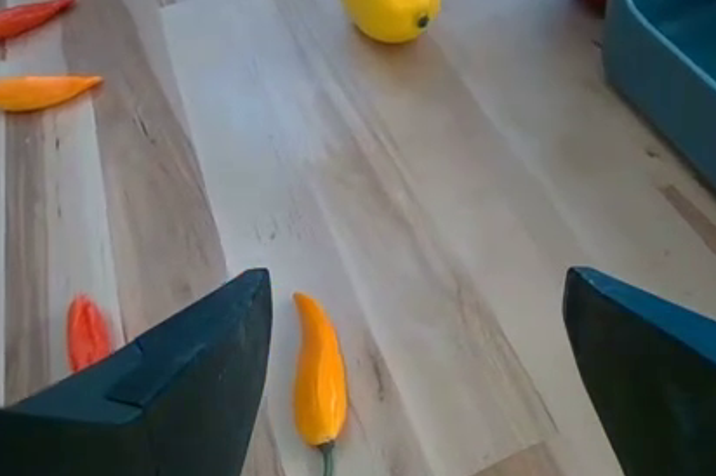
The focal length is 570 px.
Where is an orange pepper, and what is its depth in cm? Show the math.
Position in the image: (317, 379)
Opposite edges: (292, 389), (346, 389)
Size in the image = 346 - 292 = 54 px
True size: about 1.9 cm
Distance from the camera = focal length * true size / size in the image = 570 * 1.9 / 54 = 20.1 cm
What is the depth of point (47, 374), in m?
0.205
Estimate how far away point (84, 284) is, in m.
0.227
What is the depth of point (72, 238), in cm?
24.0
